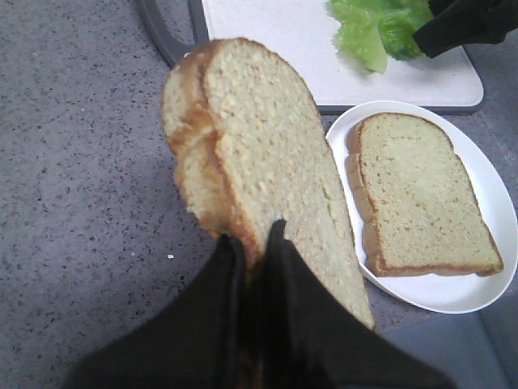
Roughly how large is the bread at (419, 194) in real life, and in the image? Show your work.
Physical span ≈ 14.0 cm
Endpoints: (403, 114), (436, 273)
Span in the image = √((436 − 403)² + (273 − 114)²) = 162 px
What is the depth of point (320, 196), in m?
0.166
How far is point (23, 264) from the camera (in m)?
0.230
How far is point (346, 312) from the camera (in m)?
0.081
